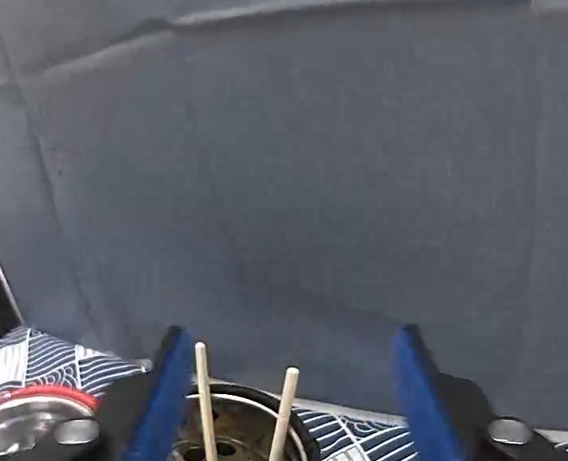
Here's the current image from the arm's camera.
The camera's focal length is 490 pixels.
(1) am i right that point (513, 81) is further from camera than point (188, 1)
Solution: nope
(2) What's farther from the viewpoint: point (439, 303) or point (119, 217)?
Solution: point (119, 217)
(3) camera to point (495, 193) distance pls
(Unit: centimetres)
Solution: 25.1 cm
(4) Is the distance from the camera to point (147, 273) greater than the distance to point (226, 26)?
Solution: yep
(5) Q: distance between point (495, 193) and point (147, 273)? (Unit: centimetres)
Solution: 28.6 cm
